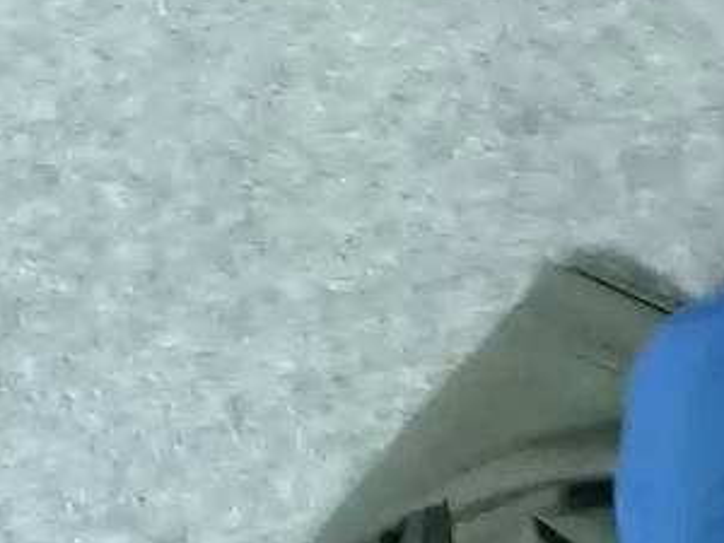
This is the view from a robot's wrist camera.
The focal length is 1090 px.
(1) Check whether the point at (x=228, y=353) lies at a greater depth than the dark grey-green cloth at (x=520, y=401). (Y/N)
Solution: Y
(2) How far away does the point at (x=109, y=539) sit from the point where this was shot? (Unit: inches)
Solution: ~12.1 inches
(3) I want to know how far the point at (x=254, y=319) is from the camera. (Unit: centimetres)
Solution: ~29.7 centimetres
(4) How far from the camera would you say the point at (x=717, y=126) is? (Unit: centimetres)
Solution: ~24.0 centimetres
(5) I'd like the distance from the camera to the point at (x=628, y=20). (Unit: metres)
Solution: ~0.257 metres
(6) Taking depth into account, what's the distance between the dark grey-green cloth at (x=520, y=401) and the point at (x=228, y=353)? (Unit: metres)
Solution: ~0.093 metres
